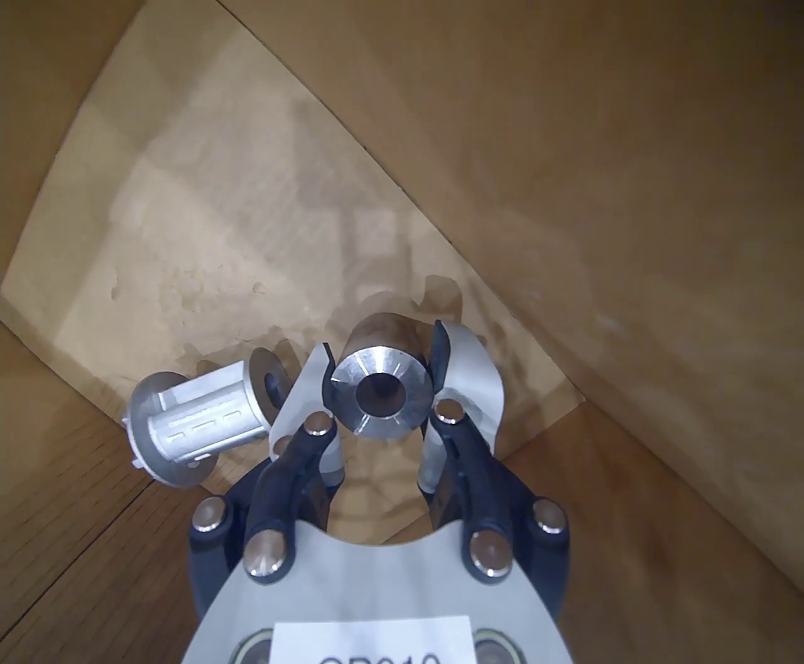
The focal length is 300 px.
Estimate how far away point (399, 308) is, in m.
0.152
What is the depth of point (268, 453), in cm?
18.7
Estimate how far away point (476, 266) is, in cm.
13.5
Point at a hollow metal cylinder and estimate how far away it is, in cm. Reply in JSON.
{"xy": [380, 395], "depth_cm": 11.0}
